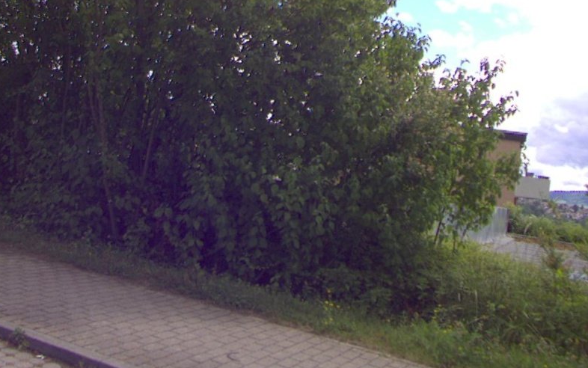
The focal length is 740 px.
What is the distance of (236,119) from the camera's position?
7337mm

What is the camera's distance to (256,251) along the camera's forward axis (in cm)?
737

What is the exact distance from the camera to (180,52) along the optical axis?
7642 millimetres

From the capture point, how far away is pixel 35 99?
861 centimetres

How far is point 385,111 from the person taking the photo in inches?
275

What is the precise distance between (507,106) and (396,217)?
1671 mm

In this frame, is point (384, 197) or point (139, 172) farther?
point (139, 172)

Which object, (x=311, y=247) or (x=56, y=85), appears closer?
(x=311, y=247)

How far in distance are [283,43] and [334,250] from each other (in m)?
2.30

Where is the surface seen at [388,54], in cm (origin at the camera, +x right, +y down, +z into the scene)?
(94, -125, 748)

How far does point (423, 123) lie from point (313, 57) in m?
1.25

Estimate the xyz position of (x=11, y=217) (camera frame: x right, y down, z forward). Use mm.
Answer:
(-3378, 392, 8607)

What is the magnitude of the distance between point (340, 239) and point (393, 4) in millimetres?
2155

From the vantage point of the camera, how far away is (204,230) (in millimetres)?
7634

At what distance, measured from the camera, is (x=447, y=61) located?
27.6ft

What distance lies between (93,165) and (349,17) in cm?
318

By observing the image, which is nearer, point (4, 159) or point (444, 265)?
point (444, 265)

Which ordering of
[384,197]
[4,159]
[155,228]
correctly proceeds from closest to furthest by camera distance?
[384,197]
[155,228]
[4,159]

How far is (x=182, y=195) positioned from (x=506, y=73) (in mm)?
3603

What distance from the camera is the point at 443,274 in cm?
695

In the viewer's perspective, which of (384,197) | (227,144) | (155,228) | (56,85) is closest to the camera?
(384,197)

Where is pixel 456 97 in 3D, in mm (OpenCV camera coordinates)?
(1620, -843, 7577)

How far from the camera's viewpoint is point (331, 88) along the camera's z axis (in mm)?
6742
